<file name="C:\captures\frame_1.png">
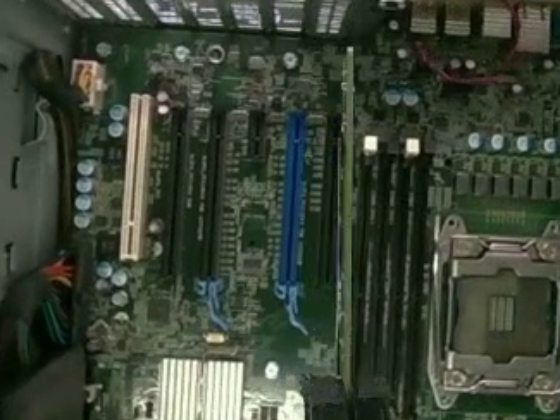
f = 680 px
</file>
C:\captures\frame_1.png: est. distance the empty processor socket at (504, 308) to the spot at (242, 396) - 0.146 metres.
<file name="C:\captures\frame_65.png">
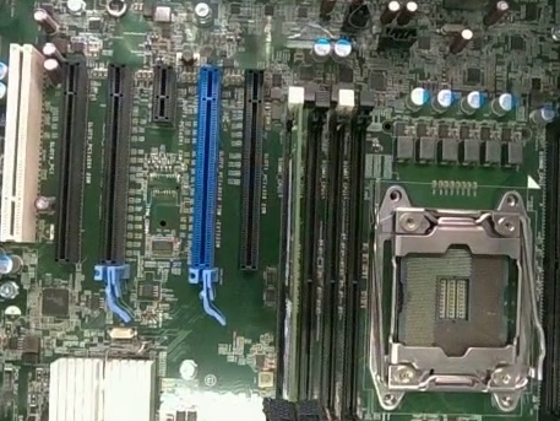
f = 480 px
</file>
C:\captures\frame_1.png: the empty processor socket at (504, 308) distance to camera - 0.365 metres.
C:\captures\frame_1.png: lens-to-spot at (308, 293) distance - 0.368 metres.
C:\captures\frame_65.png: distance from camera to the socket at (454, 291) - 0.224 metres.
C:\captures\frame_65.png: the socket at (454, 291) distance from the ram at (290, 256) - 0.078 metres.
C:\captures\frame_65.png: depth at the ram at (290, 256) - 0.221 metres.
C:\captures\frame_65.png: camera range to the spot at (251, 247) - 0.219 metres.
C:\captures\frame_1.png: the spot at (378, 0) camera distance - 0.337 metres.
